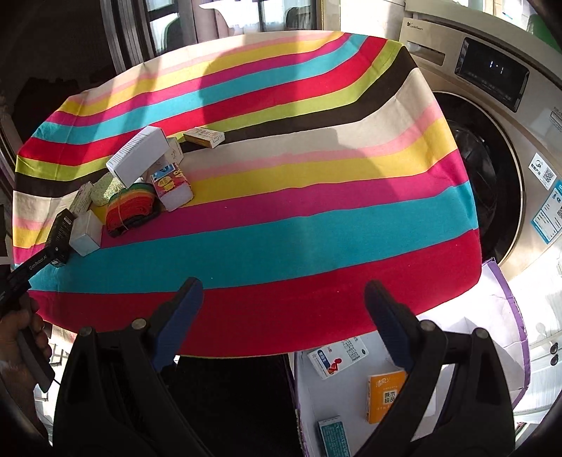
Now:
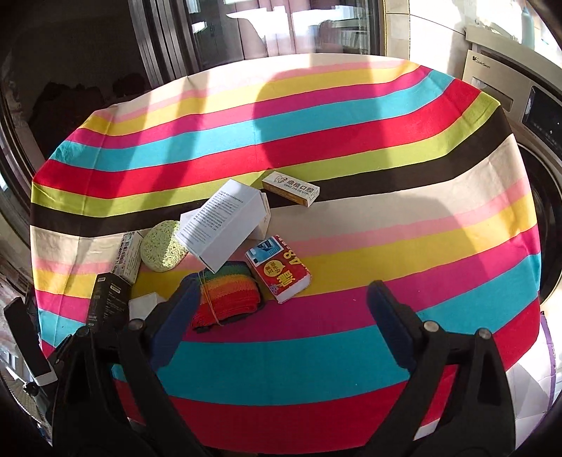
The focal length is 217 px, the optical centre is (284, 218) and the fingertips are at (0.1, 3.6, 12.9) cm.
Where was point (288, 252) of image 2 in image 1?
[177, 171]
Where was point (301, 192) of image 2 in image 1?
[208, 137]
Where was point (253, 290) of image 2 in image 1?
[148, 198]
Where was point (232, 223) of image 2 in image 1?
[138, 149]
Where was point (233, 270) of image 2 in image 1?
[139, 187]
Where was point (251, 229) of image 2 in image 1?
[156, 158]
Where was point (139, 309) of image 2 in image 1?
[78, 226]
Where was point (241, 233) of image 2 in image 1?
[147, 159]
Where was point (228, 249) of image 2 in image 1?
[137, 171]
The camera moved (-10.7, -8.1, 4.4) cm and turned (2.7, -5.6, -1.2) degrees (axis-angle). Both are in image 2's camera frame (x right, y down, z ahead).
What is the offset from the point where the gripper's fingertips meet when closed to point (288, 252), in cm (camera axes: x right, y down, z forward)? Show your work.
Same point in image 1: (177, 171)
Lens distortion: too large to triangulate
Depth by eye ≈ 20.2 cm
Right of the camera = (x − centre x) × depth ÷ focal length = (288 − 284) × 20.2 ÷ 217 = 0.4 cm
Down from the camera = (y − centre y) × depth ÷ focal length = (252 − 218) × 20.2 ÷ 217 = 3.2 cm
From the fingertips = (right, down, depth) − fingertips = (0.4, 3.2, 20.2) − (0.1, 3.6, 12.9) = (0.3, -0.4, 7.3) cm
Is that point where the fingertips would close? no
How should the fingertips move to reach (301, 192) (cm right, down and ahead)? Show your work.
Same point in image 1: (208, 137)
Lens distortion: too large to triangulate
Depth by eye ≈ 27.7 cm
Right of the camera = (x − centre x) × depth ÷ focal length = (301 − 284) × 27.7 ÷ 217 = 2.2 cm
Down from the camera = (y − centre y) × depth ÷ focal length = (192 − 218) × 27.7 ÷ 217 = -3.3 cm
From the fingertips = (right, down, depth) − fingertips = (2.2, -3.3, 27.7) − (0.1, 3.6, 12.9) = (2.1, -6.9, 14.8) cm
Is that point where the fingertips would close? no
